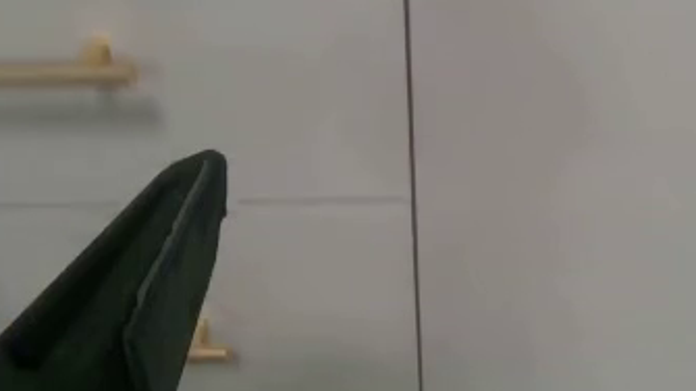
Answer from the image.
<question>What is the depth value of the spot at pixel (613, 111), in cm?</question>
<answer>36 centimetres.</answer>
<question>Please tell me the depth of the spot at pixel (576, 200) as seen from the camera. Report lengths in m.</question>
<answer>0.41 metres.</answer>
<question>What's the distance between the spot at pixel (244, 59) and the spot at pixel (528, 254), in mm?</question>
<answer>231 millimetres.</answer>
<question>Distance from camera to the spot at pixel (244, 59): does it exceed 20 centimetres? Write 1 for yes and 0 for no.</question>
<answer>1</answer>
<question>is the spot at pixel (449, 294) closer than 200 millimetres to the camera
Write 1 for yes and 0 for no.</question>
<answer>0</answer>
